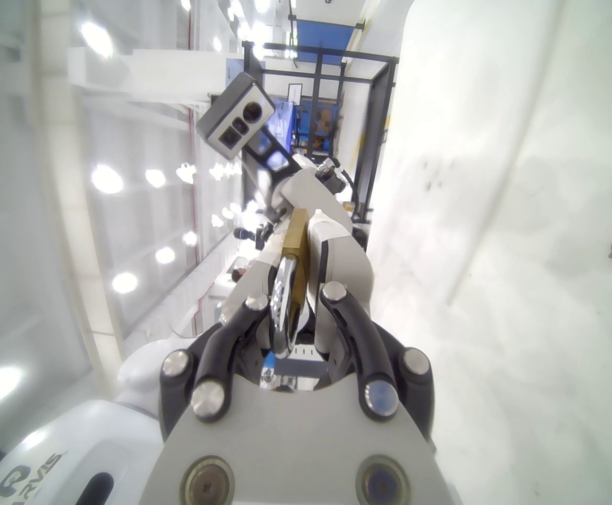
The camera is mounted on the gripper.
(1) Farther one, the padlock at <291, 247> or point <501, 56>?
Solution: point <501, 56>
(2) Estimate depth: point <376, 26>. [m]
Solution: 2.57 m
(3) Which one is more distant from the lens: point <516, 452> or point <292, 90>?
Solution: point <292, 90>
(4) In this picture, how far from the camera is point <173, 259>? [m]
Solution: 4.48 m
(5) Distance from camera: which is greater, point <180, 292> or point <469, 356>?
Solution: point <180, 292>
